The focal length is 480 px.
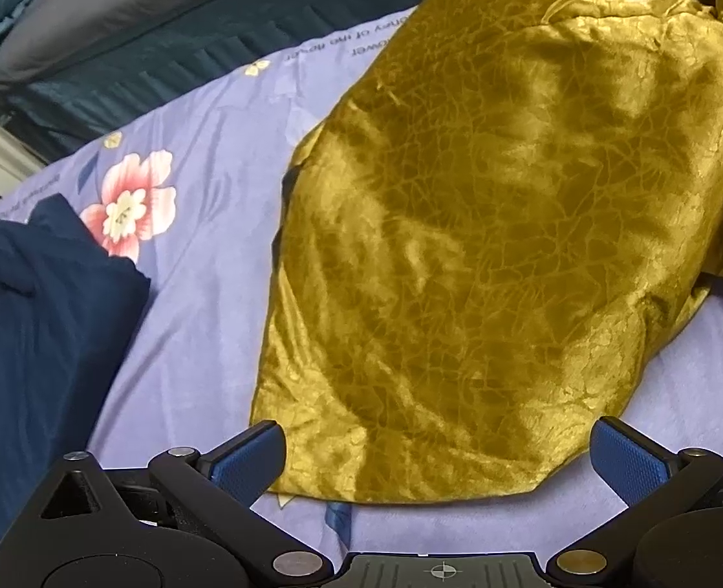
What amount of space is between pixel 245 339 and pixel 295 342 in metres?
0.067

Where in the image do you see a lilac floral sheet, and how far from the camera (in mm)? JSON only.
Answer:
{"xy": [200, 268], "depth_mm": 397}

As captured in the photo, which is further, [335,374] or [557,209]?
[335,374]

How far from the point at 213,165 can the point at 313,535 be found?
1.101ft

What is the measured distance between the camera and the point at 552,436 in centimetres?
21.7

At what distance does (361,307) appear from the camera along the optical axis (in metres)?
0.289

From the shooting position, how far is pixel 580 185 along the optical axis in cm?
21.3

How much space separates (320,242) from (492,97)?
142 millimetres

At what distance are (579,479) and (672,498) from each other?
21.4cm

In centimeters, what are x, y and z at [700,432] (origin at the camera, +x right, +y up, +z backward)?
(20.8, -8.8, -24.0)

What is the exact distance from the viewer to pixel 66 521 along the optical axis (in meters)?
0.065

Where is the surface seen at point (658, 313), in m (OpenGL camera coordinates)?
(0.136, -0.009, -0.194)

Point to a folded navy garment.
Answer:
[12,358]

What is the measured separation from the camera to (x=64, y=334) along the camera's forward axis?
0.355 meters

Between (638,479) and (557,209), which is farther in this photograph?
(557,209)

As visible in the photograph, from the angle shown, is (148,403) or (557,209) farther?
(148,403)

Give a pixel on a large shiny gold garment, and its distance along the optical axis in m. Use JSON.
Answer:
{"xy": [504, 229], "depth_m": 0.241}

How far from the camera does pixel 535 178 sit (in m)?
0.230

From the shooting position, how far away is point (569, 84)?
21.2 cm

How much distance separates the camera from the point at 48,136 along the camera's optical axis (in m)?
1.180
